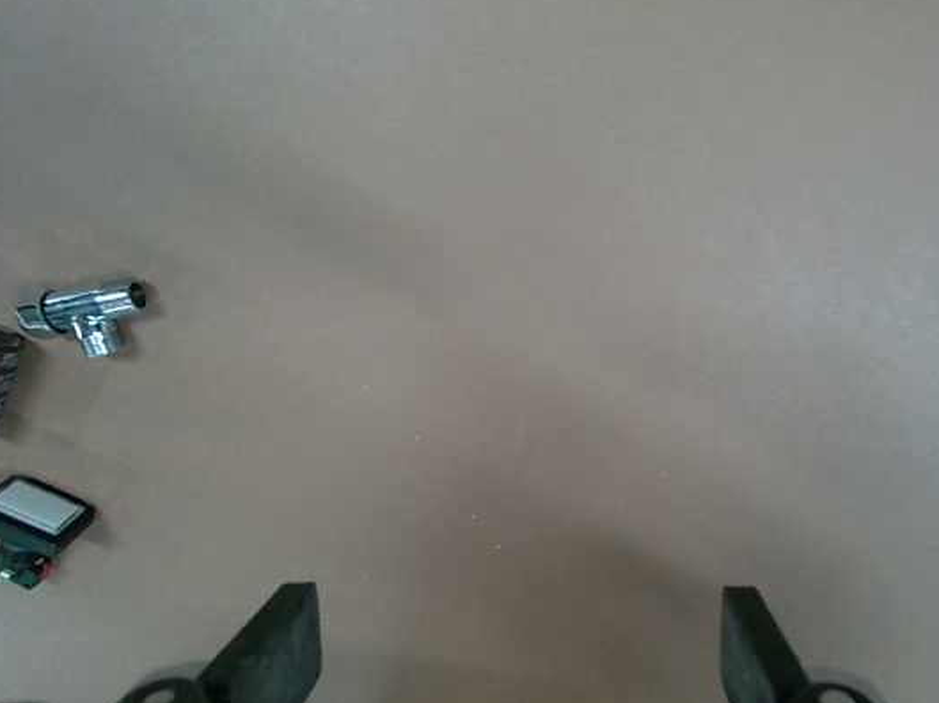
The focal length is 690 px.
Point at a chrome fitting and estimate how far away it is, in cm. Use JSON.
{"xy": [89, 315], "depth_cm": 35.9}
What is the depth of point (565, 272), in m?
0.378
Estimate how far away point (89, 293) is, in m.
0.357
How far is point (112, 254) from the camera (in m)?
0.368
